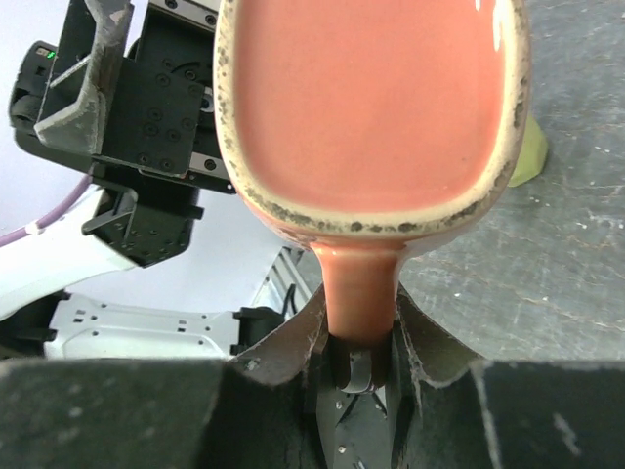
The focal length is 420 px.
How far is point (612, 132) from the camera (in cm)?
39.2
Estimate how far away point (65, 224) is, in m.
0.33
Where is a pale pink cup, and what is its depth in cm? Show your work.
Position in the image: (372, 90)
Edges: (230, 173), (510, 173)
Apparent size = 510 - 230 = 280 px
Physical size ≈ 5.4 cm
Distance from the camera = focal length * physical size / apparent size = 420 * 5.4 / 280 = 8.1 cm
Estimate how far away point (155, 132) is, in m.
0.20
